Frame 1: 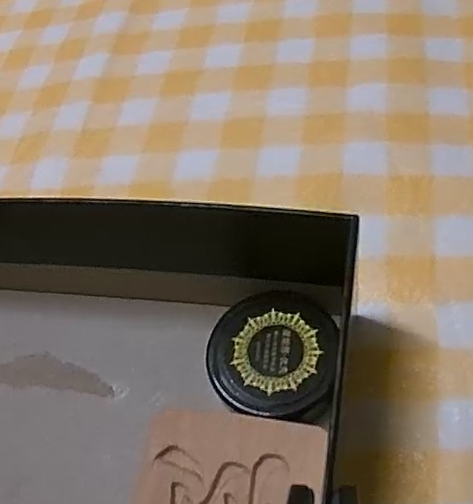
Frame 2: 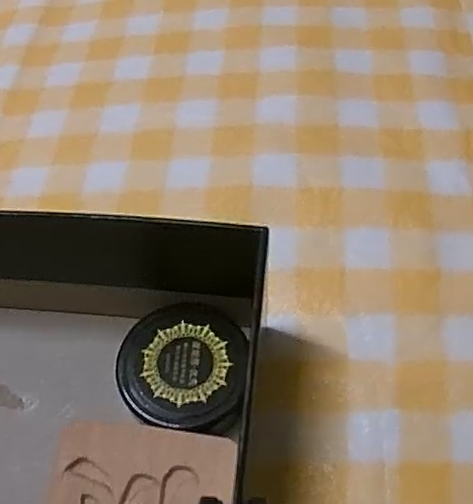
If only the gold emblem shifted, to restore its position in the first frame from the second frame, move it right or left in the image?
Right

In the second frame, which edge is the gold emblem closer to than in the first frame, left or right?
Left

